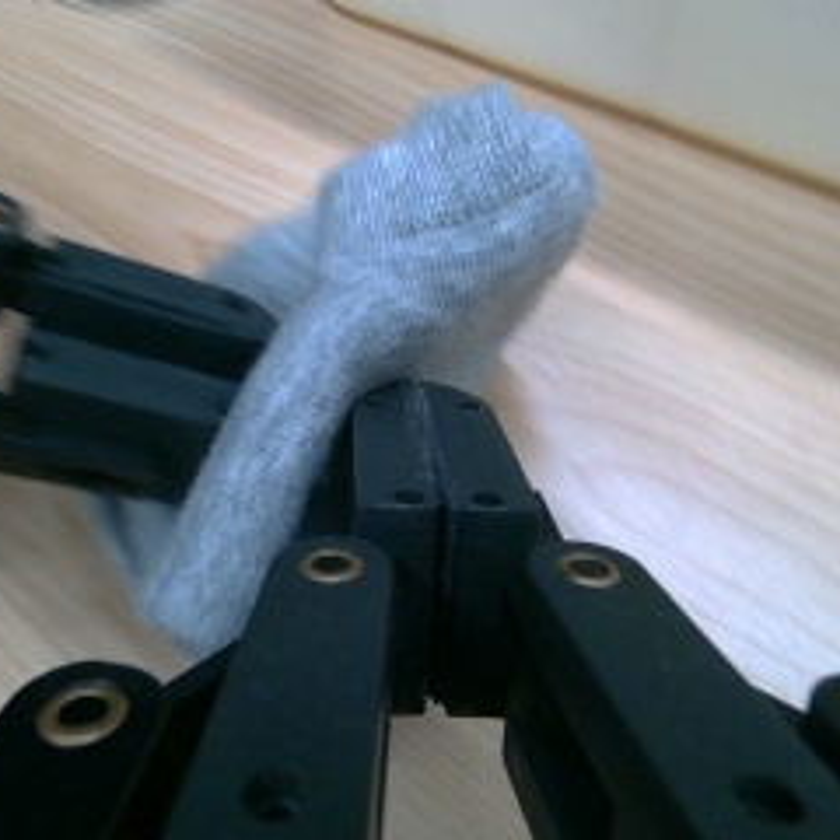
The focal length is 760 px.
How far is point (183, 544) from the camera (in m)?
0.09
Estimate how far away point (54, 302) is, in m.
0.11
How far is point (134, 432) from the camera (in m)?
0.09
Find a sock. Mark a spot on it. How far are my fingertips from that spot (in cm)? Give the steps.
Where the fingertips would meet: at (412, 464), depth ≈ 11.2 cm
Sock: at (383, 299), depth ≈ 9.0 cm
Ahead = object depth - fingertip depth = 9.0 - 11.2 = -2.2 cm
Right of the fingertips ≈ -0.5 cm
Down from the fingertips ≈ -2.1 cm
Straight-line distance = √(ahead² + right² + down²) = √((-2.2)² + (-0.5)² + (-2.1)²) = 3.1 cm
